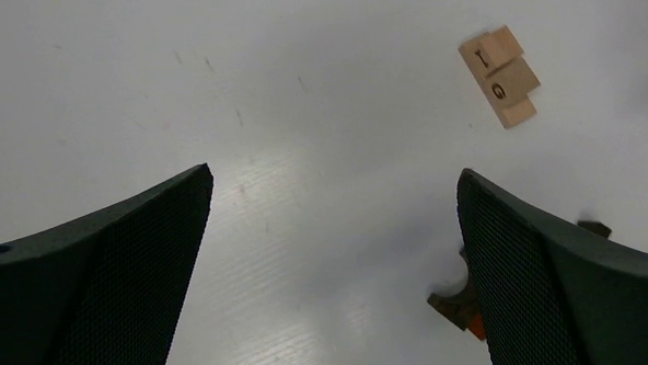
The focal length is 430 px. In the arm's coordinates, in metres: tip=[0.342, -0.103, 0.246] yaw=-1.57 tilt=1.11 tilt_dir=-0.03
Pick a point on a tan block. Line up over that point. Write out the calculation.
Tan block: at (507, 87)
Where the gripper would land: (329, 204)
Error right in the picture: about 0.149 m
Error up in the picture: about 0.098 m
Picture right, in the arm's axes = (cos(yaw), sin(yaw)) = (cos(-1.57), sin(-1.57)) = (0.001, -1.000)
Picture up, in the arm's axes = (-sin(yaw), cos(yaw)) = (1.000, 0.001)
Move = error right * picture right + error up * picture up = 0.149 * (0.001, -1.000) + 0.098 * (1.000, 0.001) = (0.098, -0.149) m
Target = tip + move = (0.342, -0.103) + (0.098, -0.149) = (0.440, -0.252) m
Length of the move = sqrt(0.098^2 + (-0.149)^2) = 0.178 m
Lined up before moving (within 0.02 m)? 0.178 >= 0.02, so no
